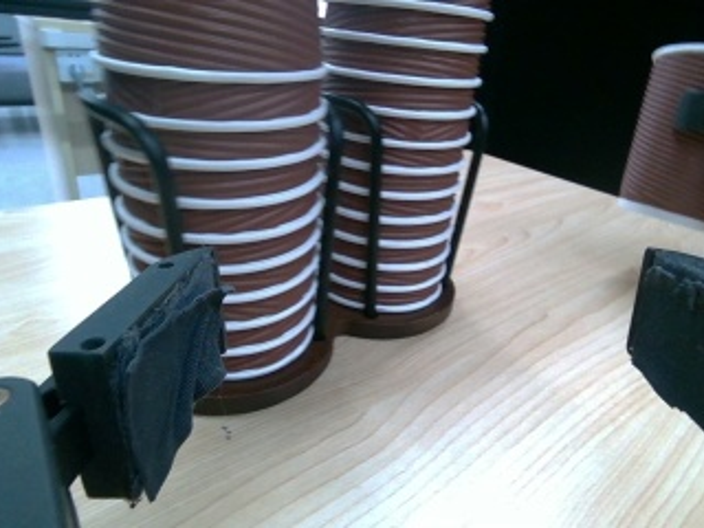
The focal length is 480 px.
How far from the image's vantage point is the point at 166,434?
8.2 cm

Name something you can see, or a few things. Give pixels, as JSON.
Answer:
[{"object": "black wire double holder", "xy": [353, 207]}]

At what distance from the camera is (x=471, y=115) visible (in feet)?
0.82

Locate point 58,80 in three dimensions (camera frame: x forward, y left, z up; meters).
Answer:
(1.329, 0.792, 0.497)

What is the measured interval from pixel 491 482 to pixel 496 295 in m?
0.16

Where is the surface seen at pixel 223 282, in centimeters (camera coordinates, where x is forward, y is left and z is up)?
(19.7, 5.2, -0.8)

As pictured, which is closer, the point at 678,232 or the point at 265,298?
the point at 265,298

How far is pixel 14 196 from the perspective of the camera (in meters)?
2.10

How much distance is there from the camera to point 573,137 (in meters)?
1.26

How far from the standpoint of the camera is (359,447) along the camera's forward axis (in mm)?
207

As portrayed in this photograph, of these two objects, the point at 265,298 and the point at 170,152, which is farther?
the point at 265,298

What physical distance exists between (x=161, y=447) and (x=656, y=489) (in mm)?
207

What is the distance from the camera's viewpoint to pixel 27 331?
266 millimetres

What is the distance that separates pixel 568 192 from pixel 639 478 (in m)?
0.44

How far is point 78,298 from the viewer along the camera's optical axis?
0.30m

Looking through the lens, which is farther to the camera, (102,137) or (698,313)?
(102,137)

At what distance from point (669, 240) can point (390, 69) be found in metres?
0.38

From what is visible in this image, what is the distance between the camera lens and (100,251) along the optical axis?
1.159 feet
